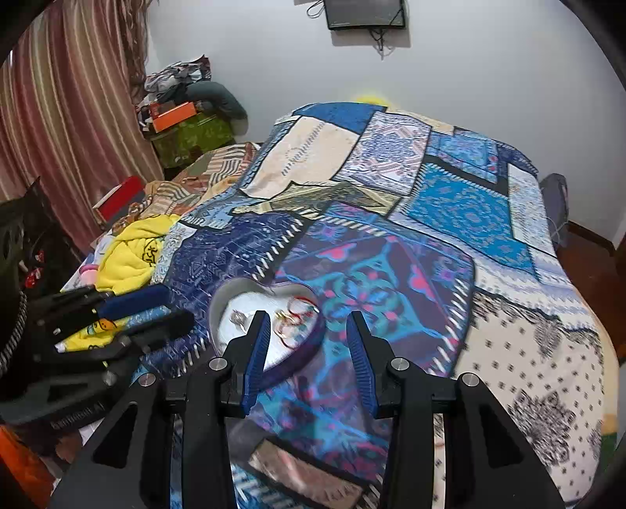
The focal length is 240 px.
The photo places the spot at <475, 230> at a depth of 32.9 cm.
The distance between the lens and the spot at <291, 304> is 20.2 cm.
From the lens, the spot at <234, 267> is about 25.9 cm away.
